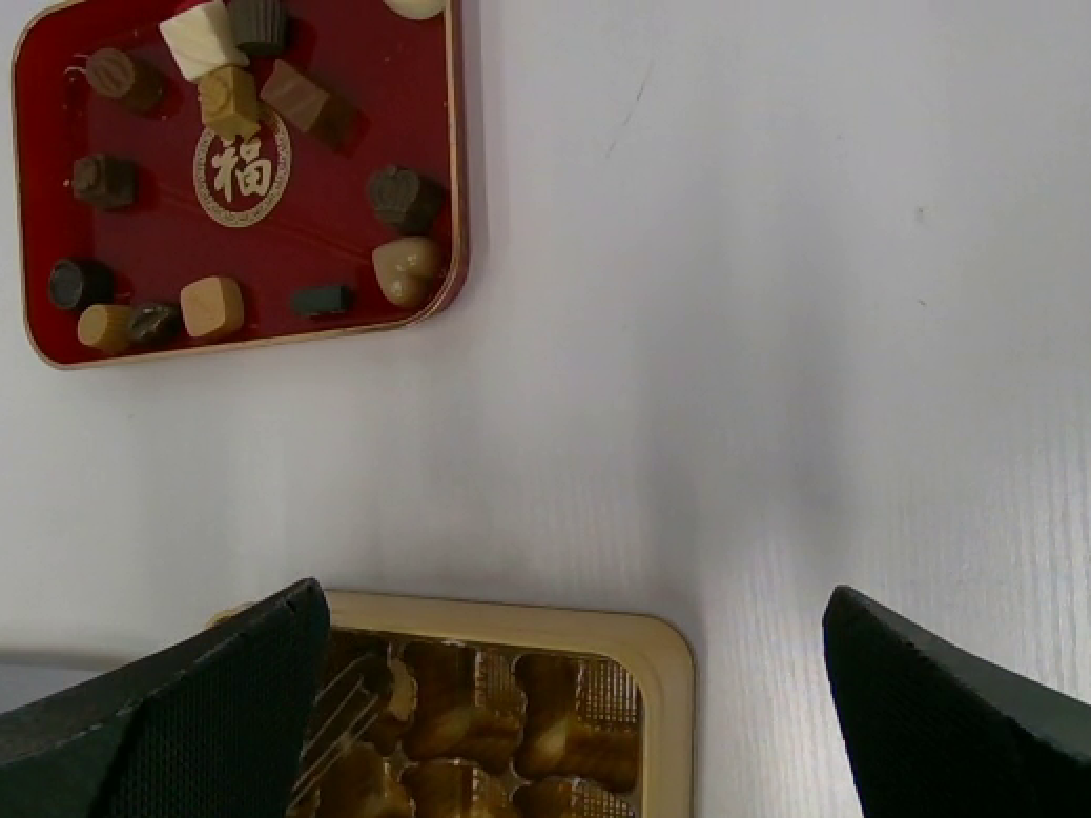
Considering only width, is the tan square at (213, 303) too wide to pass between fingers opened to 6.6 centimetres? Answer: no
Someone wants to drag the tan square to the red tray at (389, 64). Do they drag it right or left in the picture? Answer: right
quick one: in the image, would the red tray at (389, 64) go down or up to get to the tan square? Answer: down
